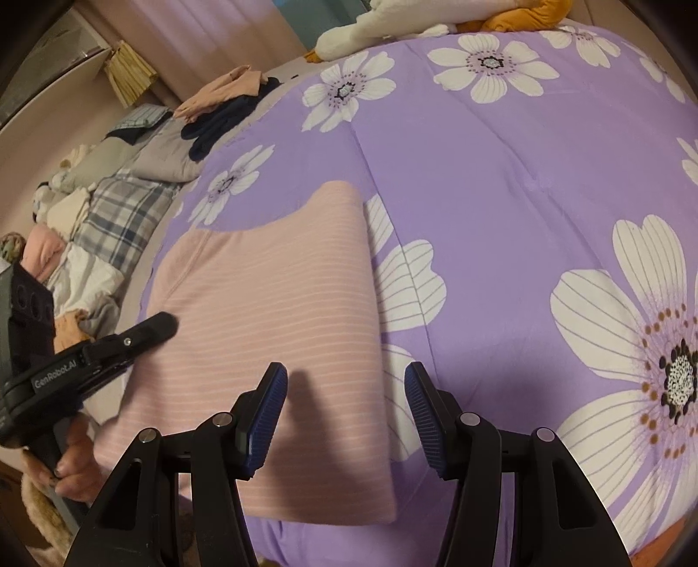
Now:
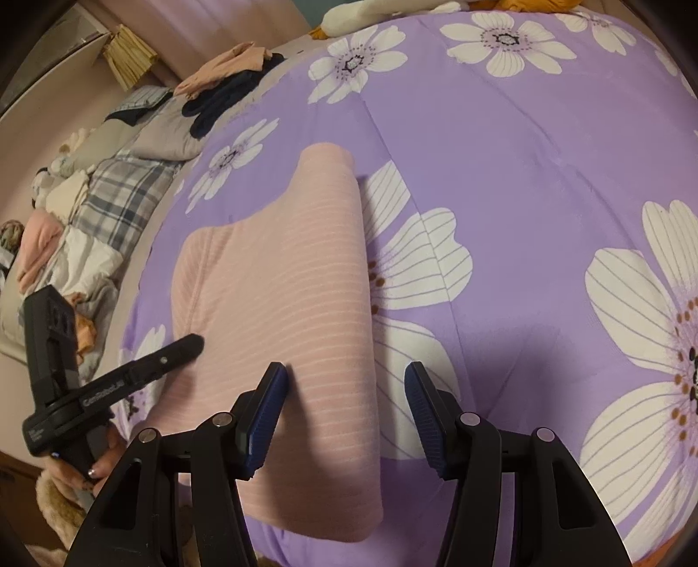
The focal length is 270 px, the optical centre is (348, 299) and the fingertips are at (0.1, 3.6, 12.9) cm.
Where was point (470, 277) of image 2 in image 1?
[444, 303]
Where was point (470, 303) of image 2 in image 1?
[443, 326]
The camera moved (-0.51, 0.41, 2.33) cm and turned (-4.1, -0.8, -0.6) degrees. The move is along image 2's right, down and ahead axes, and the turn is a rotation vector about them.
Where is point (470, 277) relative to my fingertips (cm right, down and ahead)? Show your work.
In image 1: (444, 303)
Lens distortion: too large to triangulate
Depth ~ 14.1 cm
Right of the camera ~ 6.9 cm
Down from the camera ~ -1.3 cm
From the fingertips = (right, down, depth) - fingertips = (6.9, -1.3, 14.1) - (0.1, 3.6, 12.9) = (6.8, -4.9, 1.2) cm
Between the fingers? no
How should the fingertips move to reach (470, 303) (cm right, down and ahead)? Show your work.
In image 1: (443, 326)
Lens distortion: too large to triangulate
Depth ~ 13.5 cm
Right of the camera ~ 6.6 cm
Down from the camera ~ 0.2 cm
From the fingertips = (right, down, depth) - fingertips = (6.6, 0.2, 13.5) - (0.1, 3.6, 12.9) = (6.5, -3.4, 0.6) cm
Between the fingers? no
